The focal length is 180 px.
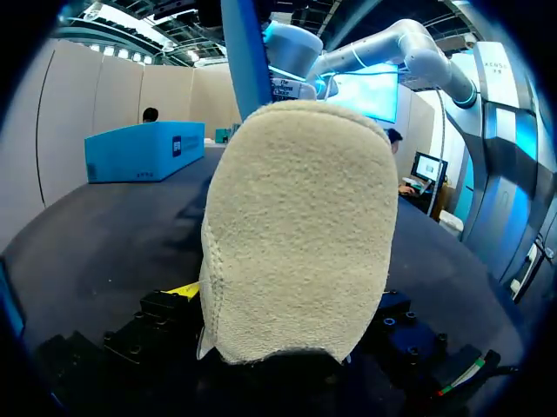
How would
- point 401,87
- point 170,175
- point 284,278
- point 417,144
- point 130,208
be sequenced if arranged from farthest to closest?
point 417,144, point 401,87, point 170,175, point 130,208, point 284,278

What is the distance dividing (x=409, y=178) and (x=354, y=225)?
9.535 feet

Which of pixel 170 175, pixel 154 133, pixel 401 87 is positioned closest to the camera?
pixel 154 133

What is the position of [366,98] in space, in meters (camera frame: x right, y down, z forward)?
(0.902, -1.147, 1.419)

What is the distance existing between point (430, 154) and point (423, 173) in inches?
18.28

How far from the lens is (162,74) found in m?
1.585

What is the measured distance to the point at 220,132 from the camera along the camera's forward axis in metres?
1.791

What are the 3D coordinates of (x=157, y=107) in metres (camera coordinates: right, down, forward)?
(-1.617, -1.433, 1.792)

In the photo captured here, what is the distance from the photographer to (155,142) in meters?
0.321

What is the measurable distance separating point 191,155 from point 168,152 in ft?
0.560

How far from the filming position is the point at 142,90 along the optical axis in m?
1.513

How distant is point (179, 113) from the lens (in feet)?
6.817

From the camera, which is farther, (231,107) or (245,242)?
(231,107)

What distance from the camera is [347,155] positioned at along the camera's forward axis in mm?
48

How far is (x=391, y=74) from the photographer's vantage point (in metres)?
1.137

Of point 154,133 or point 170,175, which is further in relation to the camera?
point 170,175

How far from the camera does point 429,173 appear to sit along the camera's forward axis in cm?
177.6

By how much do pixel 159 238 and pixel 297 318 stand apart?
192 mm

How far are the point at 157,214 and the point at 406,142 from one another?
2793mm

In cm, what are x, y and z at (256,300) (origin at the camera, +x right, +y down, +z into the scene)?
(-0.6, 2.7, 5.3)

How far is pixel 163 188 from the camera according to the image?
0.323m

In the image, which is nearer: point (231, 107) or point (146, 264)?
point (146, 264)

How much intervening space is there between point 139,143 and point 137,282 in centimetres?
35.0
